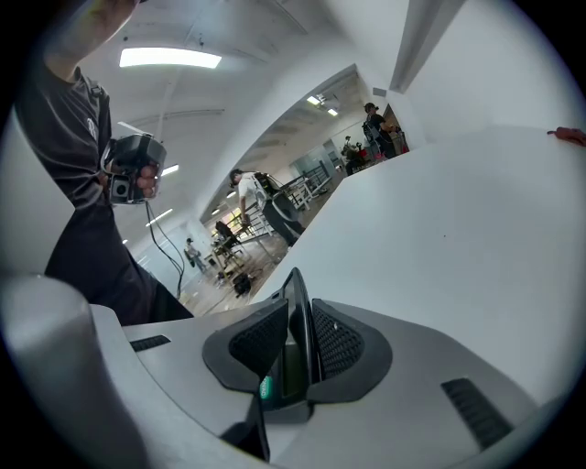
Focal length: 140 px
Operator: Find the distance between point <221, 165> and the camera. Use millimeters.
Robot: 3083 mm
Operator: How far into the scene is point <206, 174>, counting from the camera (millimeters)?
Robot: 3403 mm
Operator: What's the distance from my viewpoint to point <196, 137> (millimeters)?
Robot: 2440 mm
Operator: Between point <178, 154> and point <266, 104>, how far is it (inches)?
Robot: 94.3 in
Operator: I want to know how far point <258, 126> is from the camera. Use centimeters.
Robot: 217.9 cm
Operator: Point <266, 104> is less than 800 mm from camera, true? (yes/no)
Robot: No
